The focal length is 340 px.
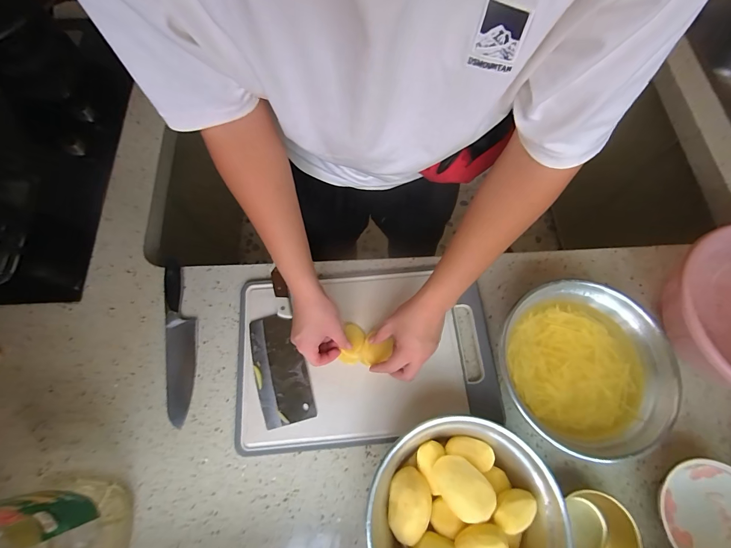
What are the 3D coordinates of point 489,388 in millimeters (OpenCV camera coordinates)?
(204, 188, 561)

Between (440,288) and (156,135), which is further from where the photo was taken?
(156,135)

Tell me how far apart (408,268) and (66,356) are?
612 millimetres

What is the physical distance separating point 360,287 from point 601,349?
41.4 cm

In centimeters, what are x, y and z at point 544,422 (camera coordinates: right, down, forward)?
(27.2, 22.6, 51.8)

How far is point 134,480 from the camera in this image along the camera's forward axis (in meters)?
0.523

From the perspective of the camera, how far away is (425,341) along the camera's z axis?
0.494m

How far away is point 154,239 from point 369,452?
57.5cm

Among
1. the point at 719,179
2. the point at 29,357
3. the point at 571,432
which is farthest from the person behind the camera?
the point at 719,179

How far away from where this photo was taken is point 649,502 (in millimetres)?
513

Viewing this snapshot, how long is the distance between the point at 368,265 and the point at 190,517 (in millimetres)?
484

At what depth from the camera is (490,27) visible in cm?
25.0

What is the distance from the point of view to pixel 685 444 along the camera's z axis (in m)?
0.558

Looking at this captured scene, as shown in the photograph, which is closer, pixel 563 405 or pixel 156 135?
pixel 563 405

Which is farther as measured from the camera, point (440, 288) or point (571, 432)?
point (571, 432)

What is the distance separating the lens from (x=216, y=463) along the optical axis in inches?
21.02

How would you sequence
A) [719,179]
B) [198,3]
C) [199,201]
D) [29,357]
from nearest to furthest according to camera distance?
1. [198,3]
2. [29,357]
3. [719,179]
4. [199,201]

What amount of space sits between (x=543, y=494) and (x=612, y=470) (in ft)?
0.517

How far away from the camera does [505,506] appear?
45.9cm

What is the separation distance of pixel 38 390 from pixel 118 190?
381 millimetres

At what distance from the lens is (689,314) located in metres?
0.508

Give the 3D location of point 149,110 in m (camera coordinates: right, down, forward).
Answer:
(-0.487, -0.370, 0.769)

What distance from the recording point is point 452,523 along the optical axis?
472 millimetres
